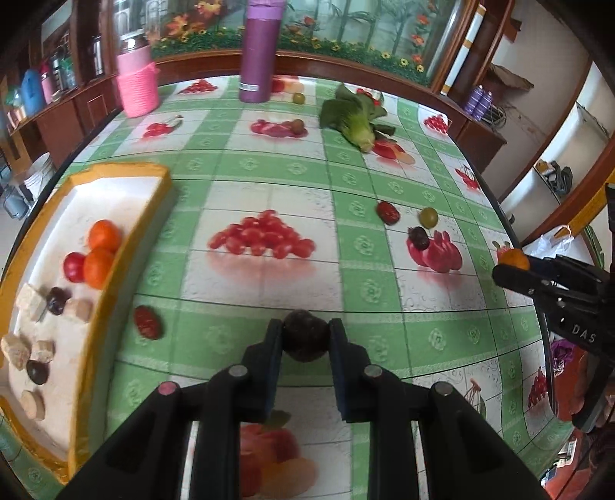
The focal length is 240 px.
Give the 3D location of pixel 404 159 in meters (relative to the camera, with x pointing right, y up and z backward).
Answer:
(0.167, 0.174, -0.339)

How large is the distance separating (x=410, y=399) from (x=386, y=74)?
1341mm

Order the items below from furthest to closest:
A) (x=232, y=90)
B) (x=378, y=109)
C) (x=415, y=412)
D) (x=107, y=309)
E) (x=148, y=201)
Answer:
(x=232, y=90)
(x=378, y=109)
(x=148, y=201)
(x=107, y=309)
(x=415, y=412)

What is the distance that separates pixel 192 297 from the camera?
0.172 metres

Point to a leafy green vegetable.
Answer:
(355, 117)

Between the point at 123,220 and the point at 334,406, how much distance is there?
262mm

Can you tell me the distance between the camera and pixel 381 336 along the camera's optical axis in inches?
7.29

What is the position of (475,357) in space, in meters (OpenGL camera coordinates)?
(0.181, -0.098, -0.187)

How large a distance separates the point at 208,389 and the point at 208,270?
0.451 feet

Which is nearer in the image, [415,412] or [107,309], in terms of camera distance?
[415,412]

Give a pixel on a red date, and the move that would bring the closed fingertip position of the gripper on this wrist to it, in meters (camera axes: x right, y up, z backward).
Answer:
[147, 322], offset (-0.116, -0.008, -0.013)

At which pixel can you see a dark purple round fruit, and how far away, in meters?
(305, 333), 0.113 meters

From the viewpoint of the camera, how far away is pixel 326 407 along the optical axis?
0.489ft

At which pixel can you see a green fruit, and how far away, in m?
(427, 217), 0.251 m

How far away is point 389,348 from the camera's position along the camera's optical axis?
0.593 feet

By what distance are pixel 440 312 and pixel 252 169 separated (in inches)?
10.23

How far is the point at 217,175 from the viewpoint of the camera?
0.242 metres

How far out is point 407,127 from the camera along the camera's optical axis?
0.420 metres

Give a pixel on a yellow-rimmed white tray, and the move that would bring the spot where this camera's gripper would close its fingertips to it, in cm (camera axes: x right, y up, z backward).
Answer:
(127,246), offset (-12.8, 4.8, -0.6)

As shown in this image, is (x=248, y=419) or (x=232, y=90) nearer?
(x=248, y=419)

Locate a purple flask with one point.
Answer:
(258,50)

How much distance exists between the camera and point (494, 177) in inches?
44.50

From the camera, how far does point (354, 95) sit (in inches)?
11.09
